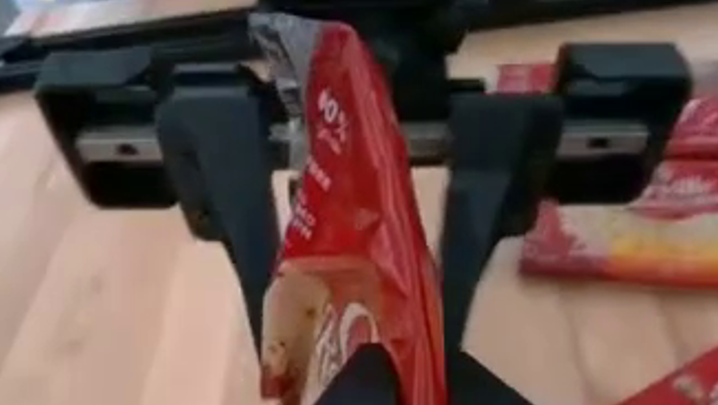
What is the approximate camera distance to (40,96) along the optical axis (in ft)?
0.66

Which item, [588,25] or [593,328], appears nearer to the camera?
[593,328]

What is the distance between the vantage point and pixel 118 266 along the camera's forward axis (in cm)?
47.8

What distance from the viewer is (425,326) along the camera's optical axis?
0.301 feet

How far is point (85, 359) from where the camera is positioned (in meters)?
0.42

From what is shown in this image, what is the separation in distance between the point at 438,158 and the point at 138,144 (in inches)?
3.48

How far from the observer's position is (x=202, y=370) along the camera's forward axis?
0.40 m

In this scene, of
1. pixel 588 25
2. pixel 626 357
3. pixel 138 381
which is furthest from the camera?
pixel 588 25

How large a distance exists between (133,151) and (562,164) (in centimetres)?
12.7

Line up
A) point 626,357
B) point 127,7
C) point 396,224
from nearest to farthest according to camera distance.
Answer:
1. point 396,224
2. point 626,357
3. point 127,7

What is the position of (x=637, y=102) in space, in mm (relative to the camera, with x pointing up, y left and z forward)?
(27, -76, 200)

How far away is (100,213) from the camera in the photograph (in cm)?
52.7

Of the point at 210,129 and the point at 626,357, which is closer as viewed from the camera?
the point at 210,129

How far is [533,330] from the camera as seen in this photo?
0.39 m

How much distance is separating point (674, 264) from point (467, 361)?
33.3 centimetres

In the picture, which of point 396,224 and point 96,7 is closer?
point 396,224

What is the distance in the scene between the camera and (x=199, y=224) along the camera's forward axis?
0.20 metres

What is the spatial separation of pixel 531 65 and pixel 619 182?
37.2 cm

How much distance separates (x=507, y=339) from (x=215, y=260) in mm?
197

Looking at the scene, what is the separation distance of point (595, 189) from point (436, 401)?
15.5cm

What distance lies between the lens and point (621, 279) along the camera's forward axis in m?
0.40

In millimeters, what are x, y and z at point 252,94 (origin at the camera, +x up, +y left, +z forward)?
(29, 29, 200)

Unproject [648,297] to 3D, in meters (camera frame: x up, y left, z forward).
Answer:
(-0.053, -0.159, 0.393)
